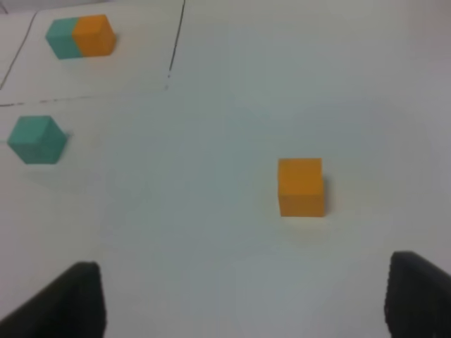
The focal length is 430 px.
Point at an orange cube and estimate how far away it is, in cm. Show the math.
Position in the image: (301, 186)
Opposite edges: (300, 159), (301, 216)
Span in the image = √((301 - 300)² + (216 - 159)²) = 57 px
Real span ≈ 5.3 cm
Distance from the camera = focal length × real span / span in the image = 430 × 5.3 / 57 = 40.0 cm
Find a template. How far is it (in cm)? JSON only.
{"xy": [80, 36], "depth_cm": 58.7}
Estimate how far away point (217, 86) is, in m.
0.531
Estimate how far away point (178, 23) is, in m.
0.630
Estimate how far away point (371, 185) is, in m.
0.408
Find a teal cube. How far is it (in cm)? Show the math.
Position in the image: (36, 139)
Opposite edges: (38, 115), (38, 163)
Span in the image = 163 - 115 = 48 px
Real span ≈ 5.4 cm
Distance from the camera = focal length × real span / span in the image = 430 × 5.4 / 48 = 48.4 cm
